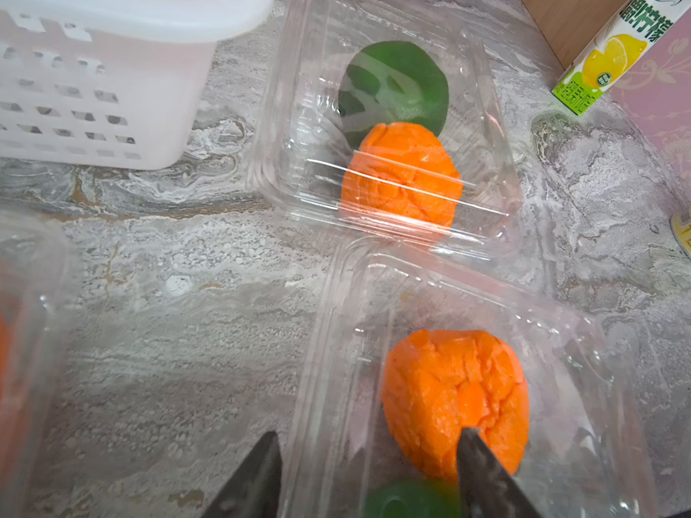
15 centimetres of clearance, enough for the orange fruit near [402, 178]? Yes
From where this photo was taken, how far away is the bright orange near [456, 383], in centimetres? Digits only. 13.4
